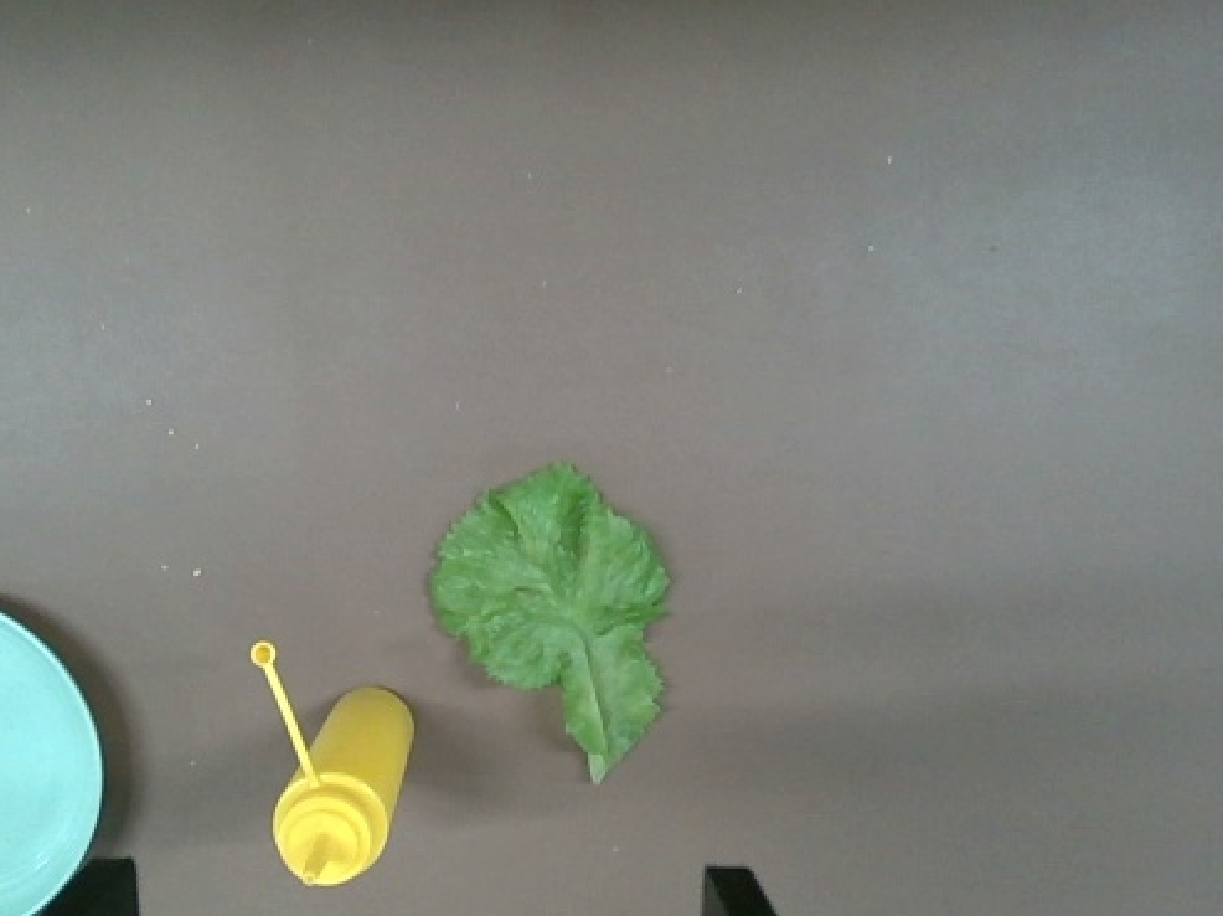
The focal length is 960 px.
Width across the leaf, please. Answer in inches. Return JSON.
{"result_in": 5.7}
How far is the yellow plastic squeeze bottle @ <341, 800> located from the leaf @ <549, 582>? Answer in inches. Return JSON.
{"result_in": 7.1}
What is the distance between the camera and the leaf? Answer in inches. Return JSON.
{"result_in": 20.4}
